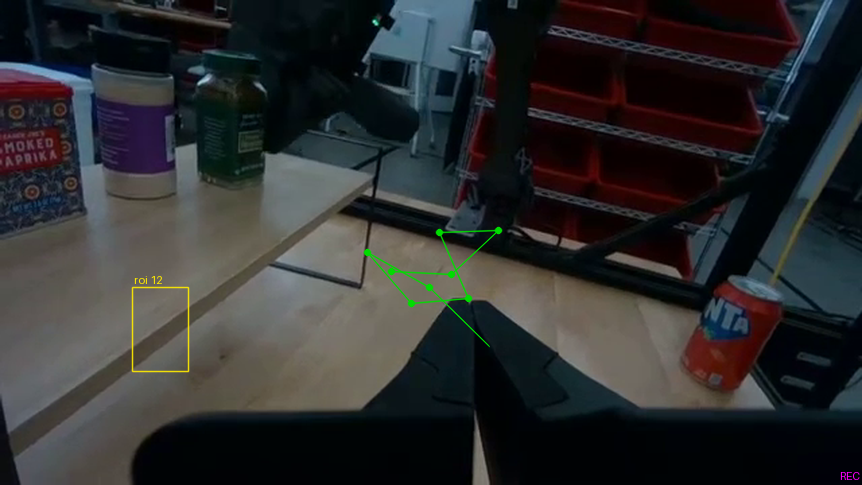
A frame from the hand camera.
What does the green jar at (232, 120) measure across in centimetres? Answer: About 6 cm.
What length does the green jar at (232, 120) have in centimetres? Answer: About 11 cm.
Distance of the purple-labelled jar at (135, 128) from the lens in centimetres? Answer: About 30 cm.
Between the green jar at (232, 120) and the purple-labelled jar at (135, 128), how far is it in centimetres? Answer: About 7 cm.
